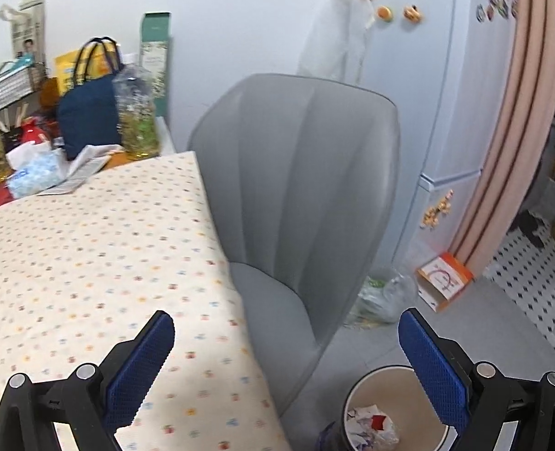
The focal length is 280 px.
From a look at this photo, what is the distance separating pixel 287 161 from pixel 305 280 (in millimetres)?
260

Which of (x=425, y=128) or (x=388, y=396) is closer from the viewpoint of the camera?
(x=388, y=396)

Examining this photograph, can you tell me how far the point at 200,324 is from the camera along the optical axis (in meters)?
0.256

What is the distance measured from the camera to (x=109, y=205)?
16.11 inches

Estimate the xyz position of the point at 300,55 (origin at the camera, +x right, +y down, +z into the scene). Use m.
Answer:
(0.088, -0.668, 0.969)

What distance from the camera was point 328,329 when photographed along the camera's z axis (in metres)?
0.535

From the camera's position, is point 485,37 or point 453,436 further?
point 453,436

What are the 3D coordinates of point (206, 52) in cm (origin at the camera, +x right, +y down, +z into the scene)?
(-25.1, -60.3, 83.3)

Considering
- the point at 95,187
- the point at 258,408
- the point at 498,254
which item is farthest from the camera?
the point at 498,254

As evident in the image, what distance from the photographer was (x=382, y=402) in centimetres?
61.5

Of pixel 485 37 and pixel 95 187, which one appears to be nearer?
pixel 95 187

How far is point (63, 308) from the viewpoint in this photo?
0.816 feet

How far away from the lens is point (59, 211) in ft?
1.303

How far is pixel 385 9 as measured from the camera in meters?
0.706

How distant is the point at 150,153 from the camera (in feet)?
1.851

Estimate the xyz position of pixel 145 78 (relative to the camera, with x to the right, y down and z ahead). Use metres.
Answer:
(-0.269, -0.299, 0.473)

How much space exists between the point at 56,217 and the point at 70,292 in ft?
0.660

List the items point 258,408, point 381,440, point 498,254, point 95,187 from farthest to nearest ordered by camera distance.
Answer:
point 498,254
point 381,440
point 95,187
point 258,408

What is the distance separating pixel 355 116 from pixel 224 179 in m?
0.325

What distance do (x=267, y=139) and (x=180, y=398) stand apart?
1.699 feet

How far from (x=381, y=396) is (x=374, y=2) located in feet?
4.156

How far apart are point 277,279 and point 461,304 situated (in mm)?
1022

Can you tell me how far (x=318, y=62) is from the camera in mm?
968
